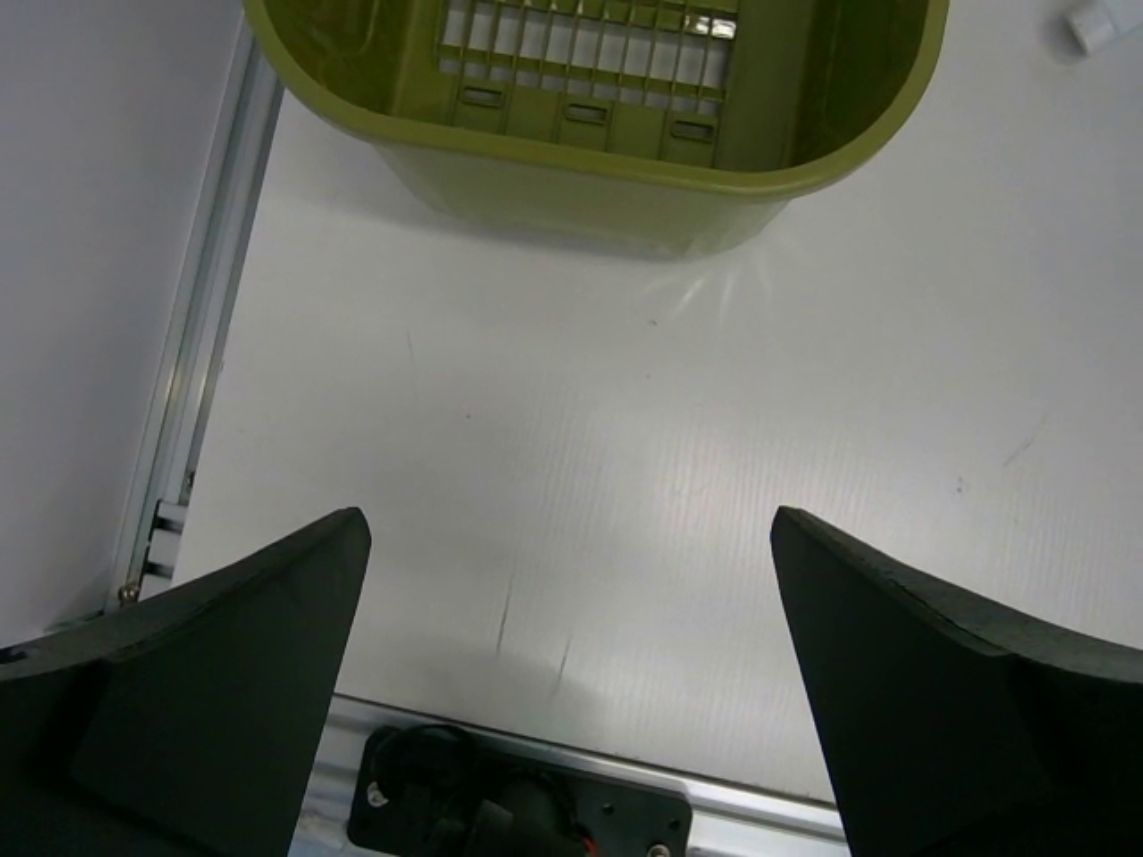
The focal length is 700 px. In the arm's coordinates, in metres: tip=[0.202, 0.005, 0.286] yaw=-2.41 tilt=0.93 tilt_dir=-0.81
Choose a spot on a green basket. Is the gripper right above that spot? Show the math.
Green basket: pixel (590, 170)
Spot straight below the gripper: (595, 486)
Offset right in the image: about 0.002 m
Offset up in the image: about 0.123 m
Image right, in the arm's axes = (cos(yaw), sin(yaw)) = (cos(-2.41), sin(-2.41)) = (-0.744, -0.668)
Image up, in the arm's axes = (-sin(yaw), cos(yaw)) = (0.668, -0.744)
Move = offset right * image right + offset up * image up = 0.002 * (-0.744, -0.668) + 0.123 * (0.668, -0.744) = (0.081, -0.093) m
Goal = tip + move = (0.202, 0.005) + (0.081, -0.093) = (0.283, -0.088) m
Length of the move = sqrt(0.081^2 + (-0.093)^2) = 0.123 m
Lined up (within 0.02 m)? 0.123 >= 0.02, so no
